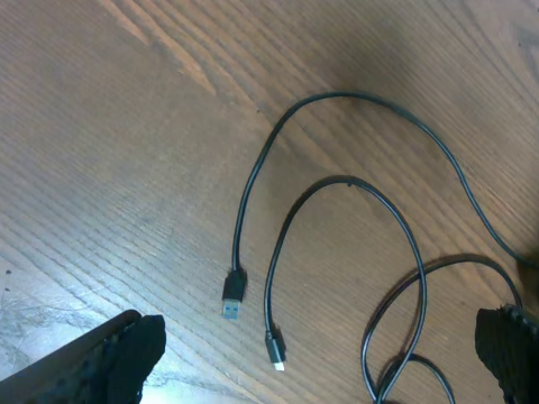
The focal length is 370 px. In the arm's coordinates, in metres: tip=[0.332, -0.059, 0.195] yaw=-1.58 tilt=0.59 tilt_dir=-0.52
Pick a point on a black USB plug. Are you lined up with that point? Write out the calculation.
Black USB plug: pixel (235, 284)
Going straight down, the gripper lands at: (240, 257)
Offset right in the image ≈ -0.004 m
Offset up in the image ≈ -0.021 m
Image right, in the arm's axes = (cos(yaw), sin(yaw)) = (cos(-1.58), sin(-1.58)) = (-0.009, -1.000)
Image up, in the arm's axes = (-sin(yaw), cos(yaw)) = (1.000, -0.009)
Move = offset right × image right + offset up × image up = -0.004 × (-0.009, -1.000) + (-0.021) × (1.000, -0.009) = (-0.021, 0.004) m
Target = tip + move = (0.332, -0.059) + (-0.021, 0.004) = (0.311, -0.055) m
Distance to move = √((-0.021)² + 0.004²) = 0.021 m
Lined up (within 0.02 m)? 0.021 ≥ 0.02, so no
